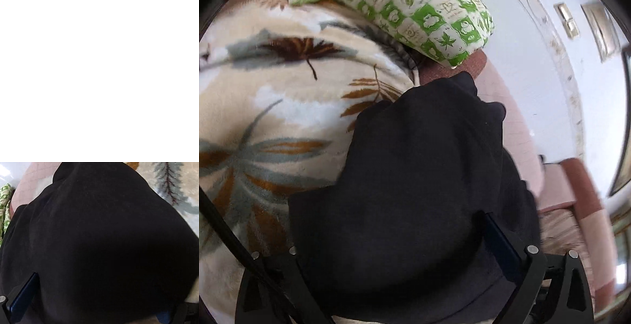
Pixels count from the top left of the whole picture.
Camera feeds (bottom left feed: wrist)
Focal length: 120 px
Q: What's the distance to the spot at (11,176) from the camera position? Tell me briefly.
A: It's 49 centimeters away.
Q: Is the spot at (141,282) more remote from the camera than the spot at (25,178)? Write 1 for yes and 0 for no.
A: 0
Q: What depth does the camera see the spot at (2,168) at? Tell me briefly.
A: Approximately 43 centimeters.
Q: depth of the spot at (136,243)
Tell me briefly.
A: The depth is 8 centimeters.
